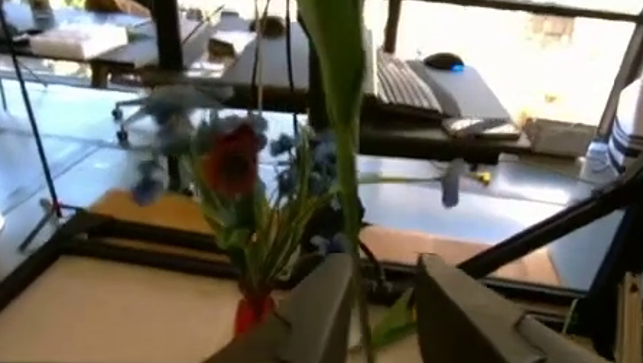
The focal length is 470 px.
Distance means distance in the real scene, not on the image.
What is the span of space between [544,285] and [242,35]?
0.858 meters

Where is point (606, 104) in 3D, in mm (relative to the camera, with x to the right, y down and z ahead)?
(1993, -536, 3190)

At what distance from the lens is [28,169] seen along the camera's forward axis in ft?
7.945

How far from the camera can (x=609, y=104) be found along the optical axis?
3162mm

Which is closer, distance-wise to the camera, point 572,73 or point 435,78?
point 435,78

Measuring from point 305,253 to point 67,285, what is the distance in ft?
1.026

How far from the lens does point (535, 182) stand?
8.862 ft

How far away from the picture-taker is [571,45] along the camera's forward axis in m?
3.054

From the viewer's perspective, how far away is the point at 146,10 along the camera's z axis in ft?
7.963

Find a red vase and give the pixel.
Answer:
(253, 311)

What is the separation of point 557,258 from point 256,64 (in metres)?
0.672

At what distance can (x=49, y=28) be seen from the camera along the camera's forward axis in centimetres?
190.2

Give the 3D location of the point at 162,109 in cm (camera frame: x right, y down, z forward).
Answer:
(-13.0, -5.9, 39.2)

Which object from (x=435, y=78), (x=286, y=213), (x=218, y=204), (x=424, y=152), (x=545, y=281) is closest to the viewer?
(x=218, y=204)

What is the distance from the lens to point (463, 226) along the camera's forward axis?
2232 mm

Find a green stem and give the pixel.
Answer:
(341,104)

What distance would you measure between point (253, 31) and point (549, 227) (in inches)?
35.34

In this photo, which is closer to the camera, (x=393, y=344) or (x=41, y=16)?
(x=393, y=344)

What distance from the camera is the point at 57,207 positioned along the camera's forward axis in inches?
83.20
